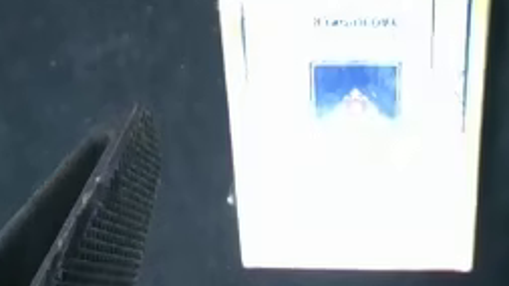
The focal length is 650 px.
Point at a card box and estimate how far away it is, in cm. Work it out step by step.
Location: (357, 77)
Opposite edges: (226, 76), (483, 76)
Span in pixels = 483 - 226 = 257 px
Physical span ≈ 6.0 cm
Distance from the camera = focal length · physical span / span in pixels = 650 · 6.0 / 257 = 15.2 cm
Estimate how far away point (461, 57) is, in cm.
14.9
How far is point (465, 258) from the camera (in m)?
0.170
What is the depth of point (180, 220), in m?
0.189
